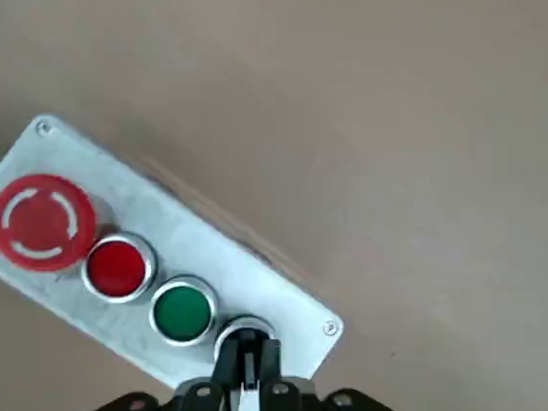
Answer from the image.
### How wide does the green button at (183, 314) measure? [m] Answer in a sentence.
The physical width of the green button at (183, 314) comes out to 0.024m.

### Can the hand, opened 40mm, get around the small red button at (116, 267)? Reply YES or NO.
YES

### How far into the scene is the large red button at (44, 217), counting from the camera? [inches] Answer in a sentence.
The camera is separated from the large red button at (44, 217) by 5.7in.

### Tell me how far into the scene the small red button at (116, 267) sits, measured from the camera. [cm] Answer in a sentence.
The range from the camera to the small red button at (116, 267) is 15.5cm.

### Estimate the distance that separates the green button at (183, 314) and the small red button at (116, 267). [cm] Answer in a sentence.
The Euclidean distance from the green button at (183, 314) to the small red button at (116, 267) measures 3.4cm.

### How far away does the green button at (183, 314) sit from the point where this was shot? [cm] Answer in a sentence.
From where the picture was taken, the green button at (183, 314) is about 15.9cm away.

